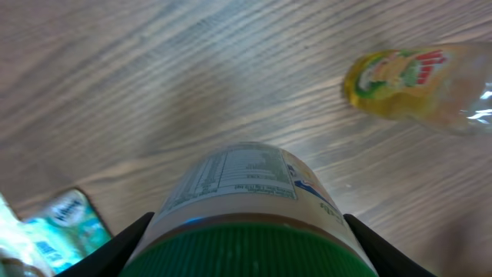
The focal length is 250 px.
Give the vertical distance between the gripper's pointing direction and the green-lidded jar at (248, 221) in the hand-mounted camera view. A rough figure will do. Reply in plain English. It's 3 cm up.
